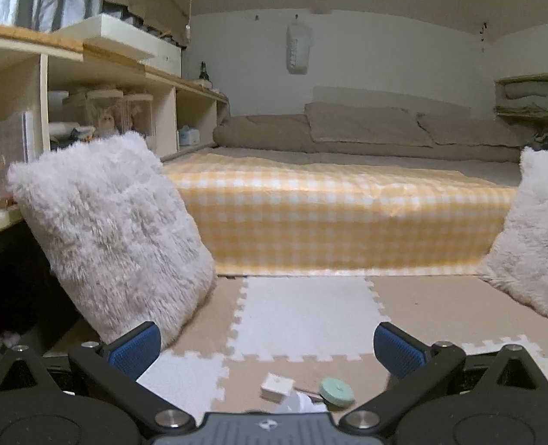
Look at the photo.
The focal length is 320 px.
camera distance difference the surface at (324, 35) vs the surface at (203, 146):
29 centimetres
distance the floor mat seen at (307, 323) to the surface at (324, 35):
195 centimetres
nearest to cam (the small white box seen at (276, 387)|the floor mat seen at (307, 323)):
the small white box
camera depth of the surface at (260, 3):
174 centimetres
